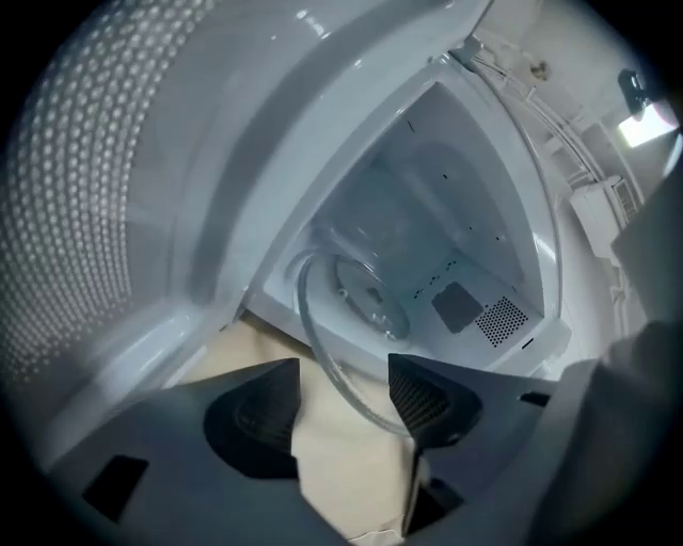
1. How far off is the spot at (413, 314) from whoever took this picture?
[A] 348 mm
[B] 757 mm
A
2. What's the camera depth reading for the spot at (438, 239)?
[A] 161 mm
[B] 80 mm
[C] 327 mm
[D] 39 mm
C
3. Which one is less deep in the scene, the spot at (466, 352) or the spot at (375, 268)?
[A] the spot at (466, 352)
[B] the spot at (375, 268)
A
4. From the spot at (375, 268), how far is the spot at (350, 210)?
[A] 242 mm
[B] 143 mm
B
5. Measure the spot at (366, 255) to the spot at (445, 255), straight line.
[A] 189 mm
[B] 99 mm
A
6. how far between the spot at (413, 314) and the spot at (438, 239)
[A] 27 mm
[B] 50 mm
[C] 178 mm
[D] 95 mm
C
